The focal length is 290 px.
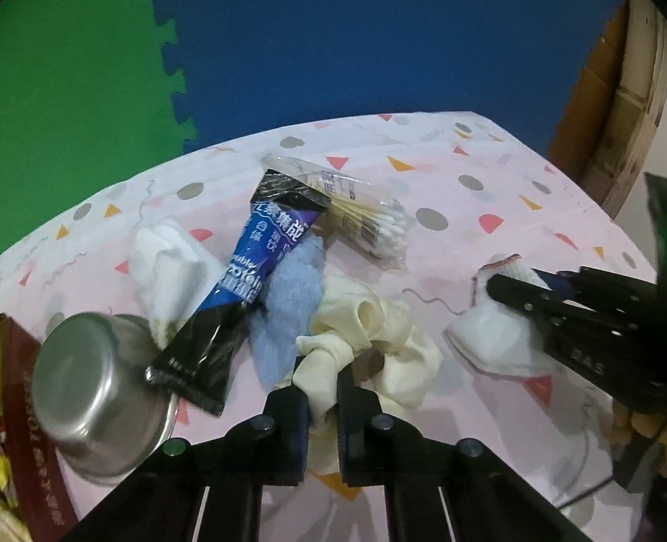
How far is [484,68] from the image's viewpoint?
42.7cm

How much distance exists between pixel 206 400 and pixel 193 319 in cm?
4.7

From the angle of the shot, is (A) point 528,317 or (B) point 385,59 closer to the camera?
(A) point 528,317

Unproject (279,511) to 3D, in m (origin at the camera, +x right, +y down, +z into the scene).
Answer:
(-0.027, 0.123, 0.110)

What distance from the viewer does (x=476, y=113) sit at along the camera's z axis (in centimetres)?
49.9

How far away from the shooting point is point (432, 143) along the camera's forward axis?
371mm

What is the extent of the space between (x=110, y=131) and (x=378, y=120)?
1.270 feet

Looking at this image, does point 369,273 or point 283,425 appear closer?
point 283,425

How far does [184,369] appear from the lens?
13.5 cm

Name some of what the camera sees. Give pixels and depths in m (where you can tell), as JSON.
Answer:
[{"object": "blue sachet", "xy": [236, 283], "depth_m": 0.146}, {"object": "cream scrunchie", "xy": [373, 349]}]

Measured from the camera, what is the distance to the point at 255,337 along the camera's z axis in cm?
16.4

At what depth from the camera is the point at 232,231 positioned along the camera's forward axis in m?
0.241

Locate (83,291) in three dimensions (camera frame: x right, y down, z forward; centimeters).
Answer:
(-23.0, 1.4, 19.4)

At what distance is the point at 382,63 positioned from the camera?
1.203 feet

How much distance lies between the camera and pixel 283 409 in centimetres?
8.3

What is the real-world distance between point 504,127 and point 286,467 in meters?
0.786

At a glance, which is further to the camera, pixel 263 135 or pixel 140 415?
pixel 263 135

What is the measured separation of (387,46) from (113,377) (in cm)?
50.9
